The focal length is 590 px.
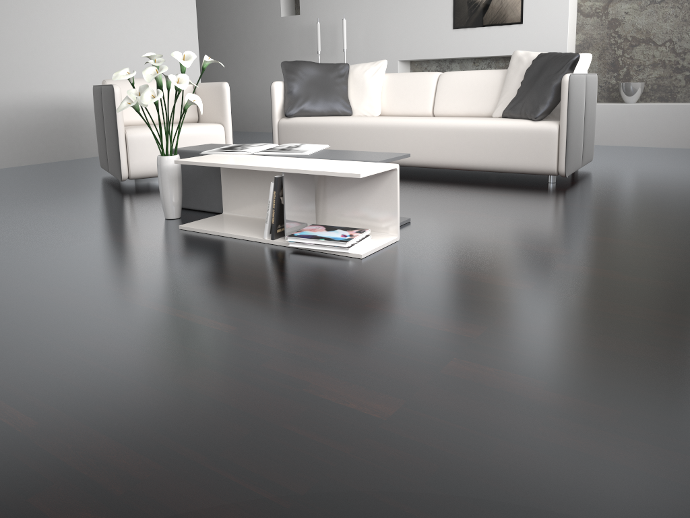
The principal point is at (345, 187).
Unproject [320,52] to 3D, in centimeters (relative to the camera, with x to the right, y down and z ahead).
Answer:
(-29, -160, 707)

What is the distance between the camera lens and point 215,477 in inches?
38.6

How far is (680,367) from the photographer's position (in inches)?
51.7

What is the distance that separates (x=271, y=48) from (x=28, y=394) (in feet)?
22.6

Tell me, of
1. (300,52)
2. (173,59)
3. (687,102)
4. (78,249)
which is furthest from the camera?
(300,52)

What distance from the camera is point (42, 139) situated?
5192 mm

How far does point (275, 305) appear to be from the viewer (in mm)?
1732

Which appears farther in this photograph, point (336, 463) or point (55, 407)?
point (55, 407)

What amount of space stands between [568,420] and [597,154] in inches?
166

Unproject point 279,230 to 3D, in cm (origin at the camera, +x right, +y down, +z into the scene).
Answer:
(-26, 17, 242)

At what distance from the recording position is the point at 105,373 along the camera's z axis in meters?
1.35

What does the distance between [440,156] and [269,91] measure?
4.43m

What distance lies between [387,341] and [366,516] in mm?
606

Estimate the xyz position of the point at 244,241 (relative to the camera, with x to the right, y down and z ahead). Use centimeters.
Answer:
(-41, 22, 245)

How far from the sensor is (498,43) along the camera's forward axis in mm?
6022

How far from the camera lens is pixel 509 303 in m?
1.71

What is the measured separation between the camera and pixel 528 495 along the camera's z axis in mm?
920

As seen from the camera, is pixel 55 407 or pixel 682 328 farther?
pixel 682 328

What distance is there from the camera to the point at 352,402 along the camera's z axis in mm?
1200

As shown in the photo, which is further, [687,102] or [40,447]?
[687,102]

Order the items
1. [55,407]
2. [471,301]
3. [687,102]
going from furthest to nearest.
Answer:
[687,102] > [471,301] > [55,407]

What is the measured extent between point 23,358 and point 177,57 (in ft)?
5.16

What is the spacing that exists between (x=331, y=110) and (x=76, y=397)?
3593 millimetres
